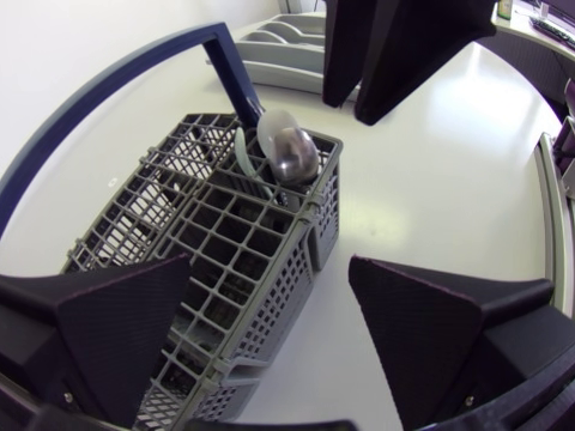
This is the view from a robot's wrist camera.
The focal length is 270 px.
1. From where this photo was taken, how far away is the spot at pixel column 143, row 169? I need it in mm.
The camera is 201 millimeters from the spot at pixel column 143, row 169.
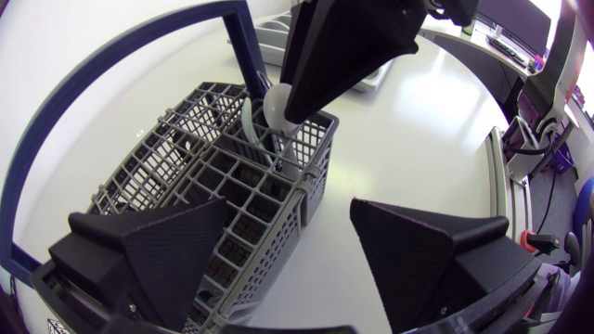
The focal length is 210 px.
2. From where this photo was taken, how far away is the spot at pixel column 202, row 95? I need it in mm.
The camera is 187 millimeters from the spot at pixel column 202, row 95.
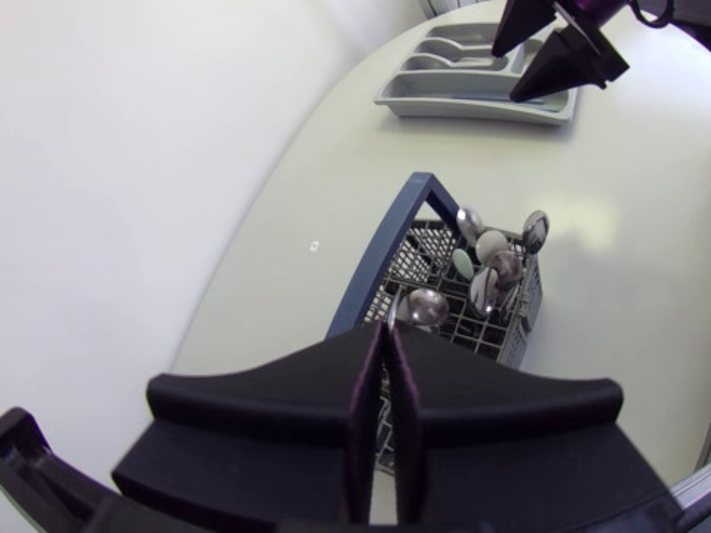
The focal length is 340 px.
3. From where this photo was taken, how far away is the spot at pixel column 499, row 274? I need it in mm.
The camera is 236 millimeters from the spot at pixel column 499, row 274.
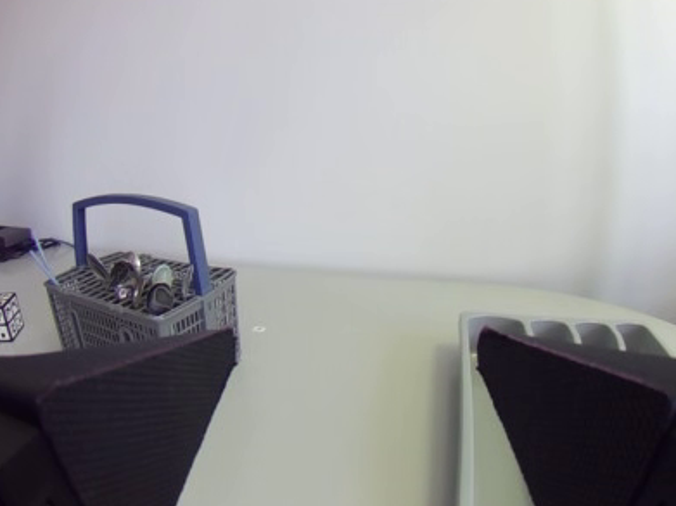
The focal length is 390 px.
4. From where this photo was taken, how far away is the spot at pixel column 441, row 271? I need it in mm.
The camera is 788 millimeters from the spot at pixel column 441, row 271.
